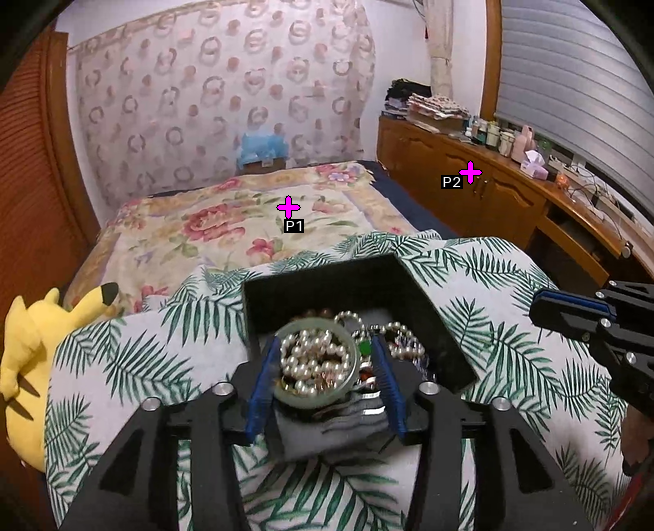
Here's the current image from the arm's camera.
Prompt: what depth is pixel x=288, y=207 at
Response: 96.7cm

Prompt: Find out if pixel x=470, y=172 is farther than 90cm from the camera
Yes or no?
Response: Yes

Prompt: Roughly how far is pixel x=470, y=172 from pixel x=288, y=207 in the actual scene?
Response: 103.0cm

